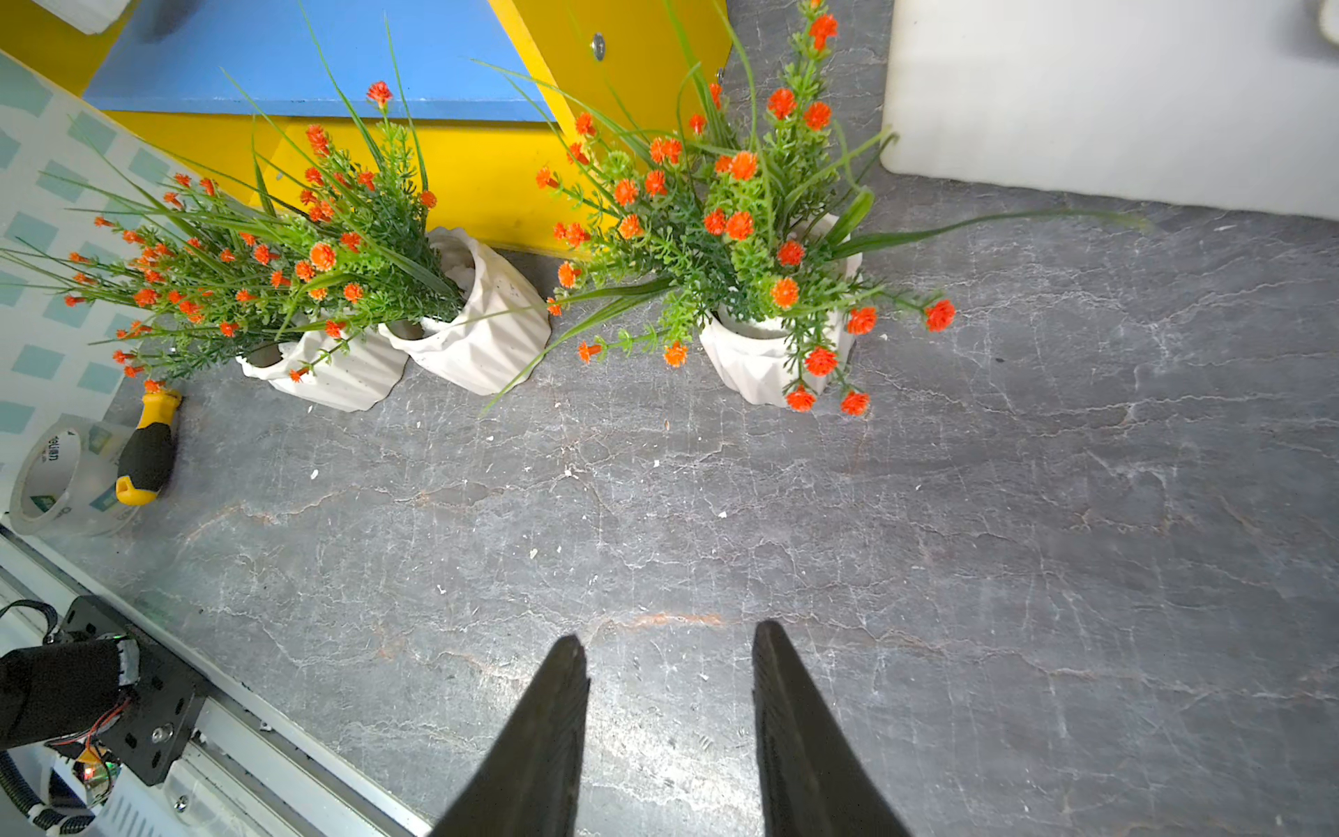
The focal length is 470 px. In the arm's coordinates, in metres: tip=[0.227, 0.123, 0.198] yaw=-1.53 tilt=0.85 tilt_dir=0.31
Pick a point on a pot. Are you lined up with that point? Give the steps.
Pot: pixel (476, 350)
Where the gripper would land if lowered straight down: (755, 619)
Error right in the picture: about -0.165 m
Error up in the picture: about 0.150 m
Picture right, in the arm's axes = (cos(yaw), sin(yaw)) = (cos(-1.53), sin(-1.53)) = (0.041, -0.999)
Picture up, in the arm's axes = (-sin(yaw), cos(yaw)) = (0.999, 0.041)
Move = error right * picture right + error up * picture up = -0.165 * (0.041, -0.999) + 0.150 * (0.999, 0.041) = (0.143, 0.171) m
Goal = tip + move = (0.227, 0.123) + (0.143, 0.171) = (0.370, 0.294) m
Distance to move = sqrt(0.143^2 + 0.171^2) = 0.223 m
Lined up (within 0.02 m)? 0.223 >= 0.02, so no
